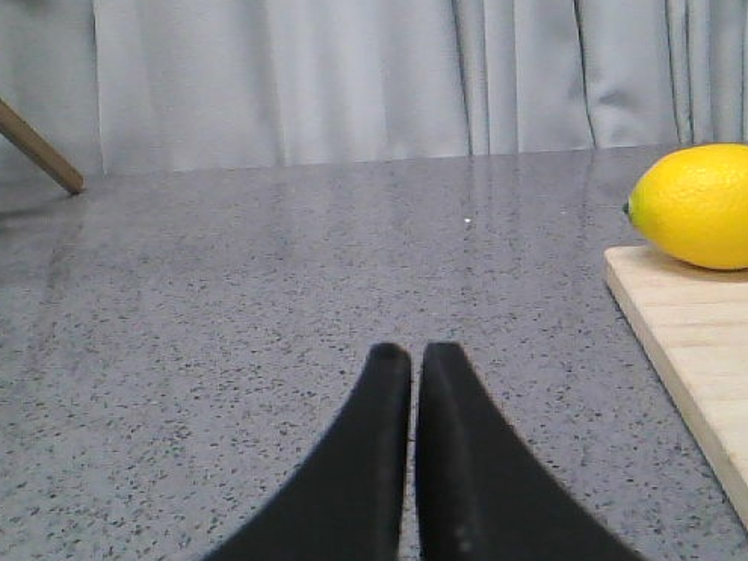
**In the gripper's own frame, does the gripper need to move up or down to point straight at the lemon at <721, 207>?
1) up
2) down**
2

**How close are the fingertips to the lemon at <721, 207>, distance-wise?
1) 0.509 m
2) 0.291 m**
2

